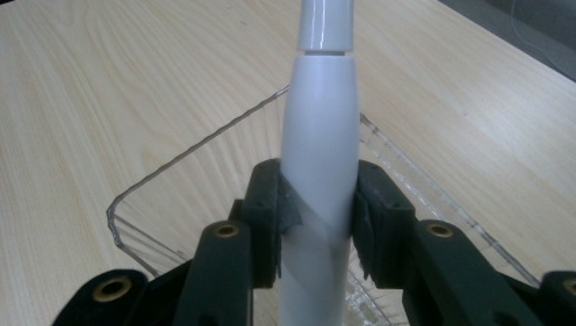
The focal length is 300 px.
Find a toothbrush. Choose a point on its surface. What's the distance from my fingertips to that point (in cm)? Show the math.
Where the fingertips would meet: at (310, 180), depth ≈ 11.2 cm
Toothbrush: at (318, 162), depth ≈ 8.4 cm
Forward = object depth - fingertip depth = 8.4 - 11.2 = -2.8 cm
Right of the fingertips ≈ 0.0 cm
Down from the fingertips ≈ -0.7 cm
Total distance = √(forward² + right² + down²) = √((-2.8)² + 0.0² + (-0.7)²) = 2.9 cm
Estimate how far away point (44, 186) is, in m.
0.220
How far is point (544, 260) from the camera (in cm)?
19.2
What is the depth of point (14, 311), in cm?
17.8
